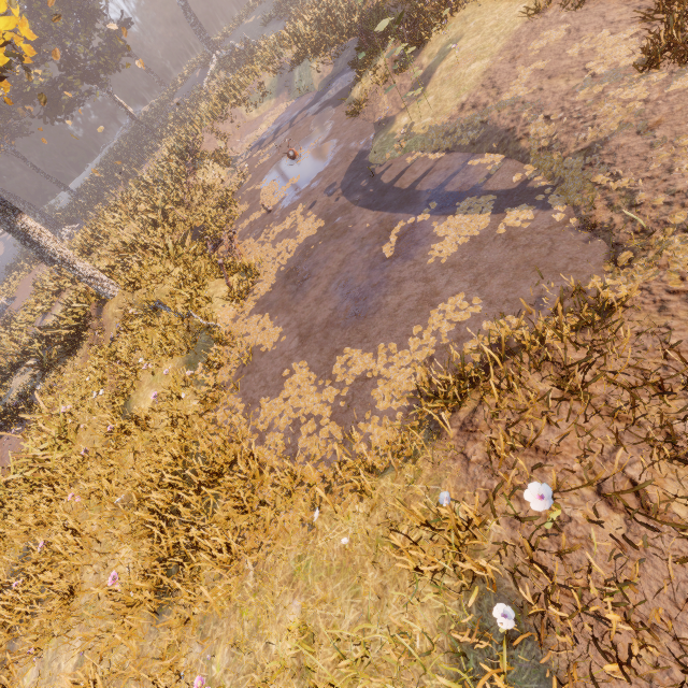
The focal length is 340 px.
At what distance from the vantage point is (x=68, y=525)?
7.90 metres

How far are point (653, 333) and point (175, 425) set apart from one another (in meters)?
8.41

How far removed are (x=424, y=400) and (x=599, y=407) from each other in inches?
84.7

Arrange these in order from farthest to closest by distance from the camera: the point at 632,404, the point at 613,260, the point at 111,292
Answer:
the point at 111,292 > the point at 613,260 > the point at 632,404

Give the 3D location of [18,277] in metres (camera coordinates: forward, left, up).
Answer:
(45.00, 42.54, 8.65)

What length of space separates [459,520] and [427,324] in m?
3.33

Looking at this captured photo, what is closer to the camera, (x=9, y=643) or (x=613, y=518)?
(x=613, y=518)

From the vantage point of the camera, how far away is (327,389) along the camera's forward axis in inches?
246

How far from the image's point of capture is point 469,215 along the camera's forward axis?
6.74m

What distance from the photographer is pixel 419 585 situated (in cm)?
332

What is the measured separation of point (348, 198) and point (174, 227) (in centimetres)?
1020

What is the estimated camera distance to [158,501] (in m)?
6.53

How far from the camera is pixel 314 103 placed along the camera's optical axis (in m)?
19.2

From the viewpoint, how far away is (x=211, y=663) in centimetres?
431

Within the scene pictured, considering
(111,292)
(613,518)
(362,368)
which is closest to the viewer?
(613,518)

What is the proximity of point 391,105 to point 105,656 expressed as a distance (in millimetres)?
15773

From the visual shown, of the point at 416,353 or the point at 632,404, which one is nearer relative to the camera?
the point at 632,404

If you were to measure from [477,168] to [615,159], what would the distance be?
2832 millimetres

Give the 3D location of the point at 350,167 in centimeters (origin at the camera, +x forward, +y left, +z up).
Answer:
(1136, -23, 584)

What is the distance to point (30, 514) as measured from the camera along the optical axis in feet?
27.2

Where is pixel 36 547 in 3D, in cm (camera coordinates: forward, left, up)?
(820, 734, -486)

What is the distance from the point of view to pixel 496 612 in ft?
8.59

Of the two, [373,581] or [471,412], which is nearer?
[373,581]
